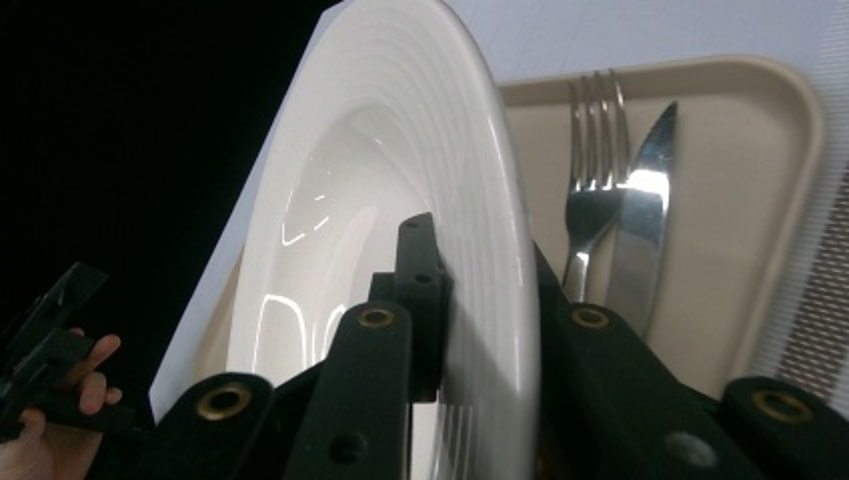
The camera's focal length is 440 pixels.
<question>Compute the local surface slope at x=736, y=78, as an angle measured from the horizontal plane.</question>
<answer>approx. 42°</answer>
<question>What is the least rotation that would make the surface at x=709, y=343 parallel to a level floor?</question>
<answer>approx. 6°</answer>
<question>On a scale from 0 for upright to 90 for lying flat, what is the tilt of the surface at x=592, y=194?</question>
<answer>approx. 86°</answer>
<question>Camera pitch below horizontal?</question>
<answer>approx. 38°</answer>
